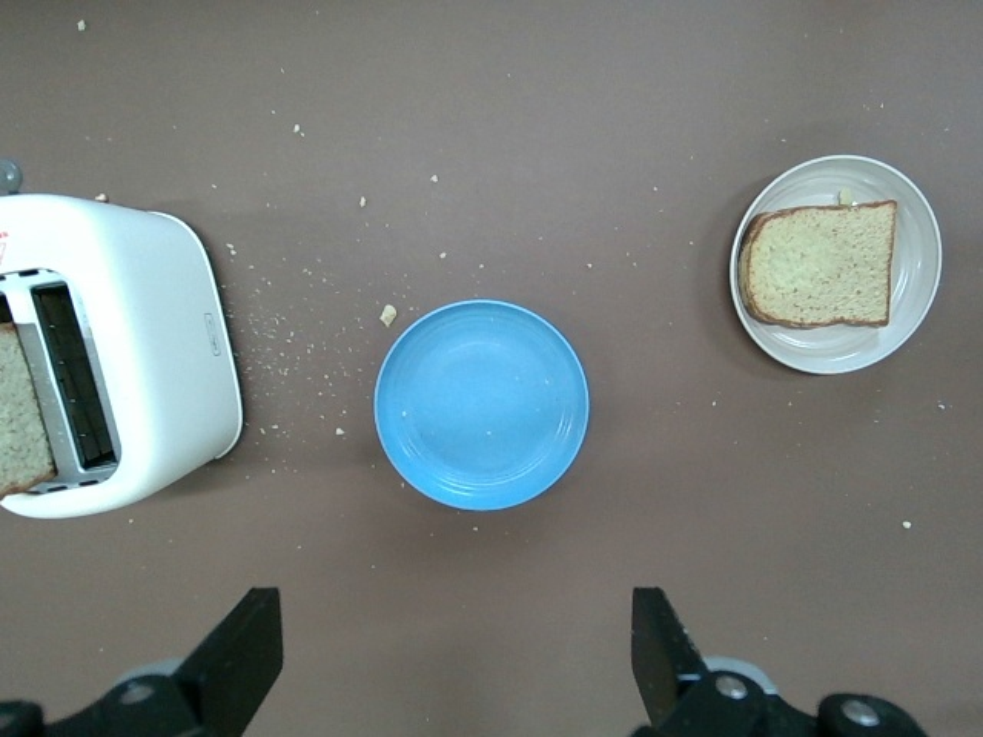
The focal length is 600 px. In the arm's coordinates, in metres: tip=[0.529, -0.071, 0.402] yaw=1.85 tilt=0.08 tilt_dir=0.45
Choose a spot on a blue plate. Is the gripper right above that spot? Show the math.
Blue plate: at (483, 406)
Where the gripper would land: (480, 369)
Gap right in the image ≈ 0.001 m
Gap up in the image ≈ -0.036 m
Image right, in the arm's axes = (cos(yaw), sin(yaw)) = (cos(1.85), sin(1.85)) = (-0.276, 0.961)
Image up, in the arm's axes = (-sin(yaw), cos(yaw)) = (-0.961, -0.276)
Move = gap right * image right + gap up * image up = 0.001 * (-0.276, 0.961) + (-0.036) * (-0.961, -0.276) = (0.034, 0.011) m
New position = tip + move = (0.529, -0.071) + (0.034, 0.011) = (0.563, -0.060) m
Distance to move = sqrt(0.034^2 + 0.011^2) = 0.036 m
Lined up (within 0.02 m)? 0.036 >= 0.02, so no
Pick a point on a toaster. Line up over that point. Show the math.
Toaster: at (108, 284)
Where the gripper would land: (480, 369)
Gap right in the image ≈ -0.246 m
Gap up in the image ≈ 0.086 m
Image right, in the arm's axes = (cos(yaw), sin(yaw)) = (cos(1.85), sin(1.85)) = (-0.276, 0.961)
Image up, in the arm's axes = (-sin(yaw), cos(yaw)) = (-0.961, -0.276)
Move = gap right * image right + gap up * image up = -0.246 * (-0.276, 0.961) + 0.086 * (-0.961, -0.276) = (-0.015, -0.260) m
New position = tip + move = (0.529, -0.071) + (-0.015, -0.260) = (0.514, -0.331) m
Distance to move = sqrt((-0.015)^2 + (-0.260)^2) = 0.260 m
Lined up to begin with (within 0.02 m)? 0.260 >= 0.02, so no
